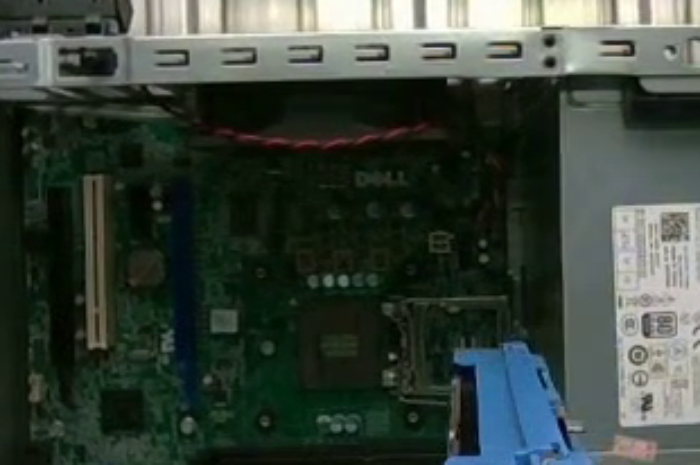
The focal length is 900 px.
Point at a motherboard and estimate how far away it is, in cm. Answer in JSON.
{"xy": [251, 312], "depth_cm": 45.1}
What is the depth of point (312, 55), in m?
0.295
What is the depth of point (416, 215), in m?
0.452
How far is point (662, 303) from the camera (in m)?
0.314
